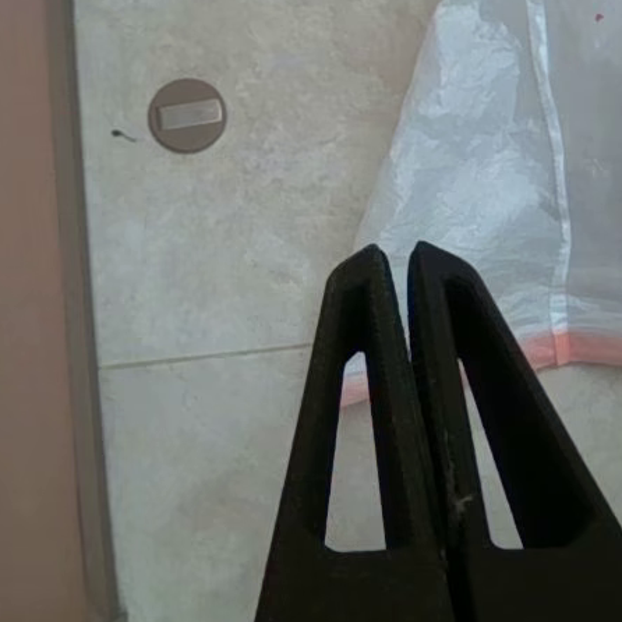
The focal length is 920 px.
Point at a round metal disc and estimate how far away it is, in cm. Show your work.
Position in the image: (186, 117)
Edge pixels: (159, 142), (213, 88)
Span in the image = √((213 - 159)² + (142 - 88)²) = 76 px
Actual span ≈ 5.9 cm
Distance = focal length × actual span / span in the image = 920 × 5.9 / 76 = 71.4 cm
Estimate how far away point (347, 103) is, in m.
0.700
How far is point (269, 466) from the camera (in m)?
0.642
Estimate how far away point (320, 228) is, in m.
0.679
